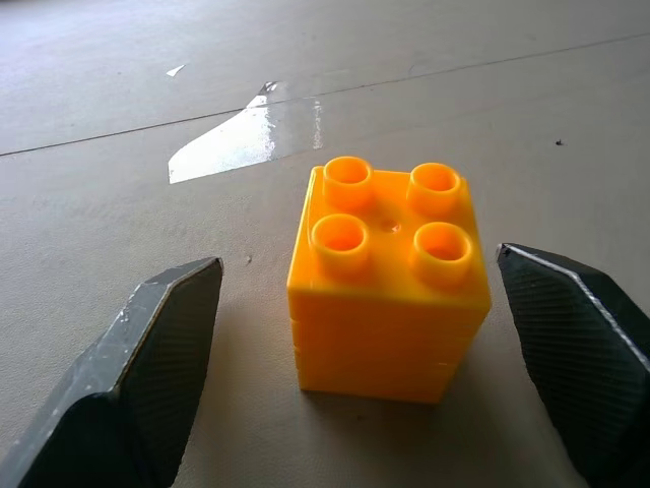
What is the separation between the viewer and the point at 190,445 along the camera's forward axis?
85 millimetres

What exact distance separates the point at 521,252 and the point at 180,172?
0.116 m

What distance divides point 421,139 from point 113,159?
119 millimetres

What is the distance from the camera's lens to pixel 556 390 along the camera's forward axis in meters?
0.075

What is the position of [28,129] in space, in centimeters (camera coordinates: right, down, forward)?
(-12.5, -4.9, 16.7)

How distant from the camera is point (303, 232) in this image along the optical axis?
0.254ft

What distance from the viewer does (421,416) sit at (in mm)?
88

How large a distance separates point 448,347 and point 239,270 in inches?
2.52

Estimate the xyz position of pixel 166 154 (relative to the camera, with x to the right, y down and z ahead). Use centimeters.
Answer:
(-6.1, -3.6, 15.4)

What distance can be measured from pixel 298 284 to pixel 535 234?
0.087 m

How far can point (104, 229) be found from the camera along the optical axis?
12.8 centimetres

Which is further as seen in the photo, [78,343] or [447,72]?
[447,72]

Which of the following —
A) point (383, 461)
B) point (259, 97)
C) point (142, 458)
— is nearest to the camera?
point (142, 458)

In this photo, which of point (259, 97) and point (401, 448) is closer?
point (401, 448)

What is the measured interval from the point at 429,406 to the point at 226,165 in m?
0.107

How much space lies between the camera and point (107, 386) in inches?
2.19

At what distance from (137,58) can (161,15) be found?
0.054 metres

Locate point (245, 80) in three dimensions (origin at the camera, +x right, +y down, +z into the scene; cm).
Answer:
(-3.8, -7.8, 18.9)

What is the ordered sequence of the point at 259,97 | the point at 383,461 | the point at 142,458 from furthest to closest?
the point at 259,97, the point at 383,461, the point at 142,458

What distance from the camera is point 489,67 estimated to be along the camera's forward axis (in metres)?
0.191

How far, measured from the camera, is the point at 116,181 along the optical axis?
14.4 centimetres

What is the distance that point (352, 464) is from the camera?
0.273 feet

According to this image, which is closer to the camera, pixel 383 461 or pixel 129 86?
pixel 383 461
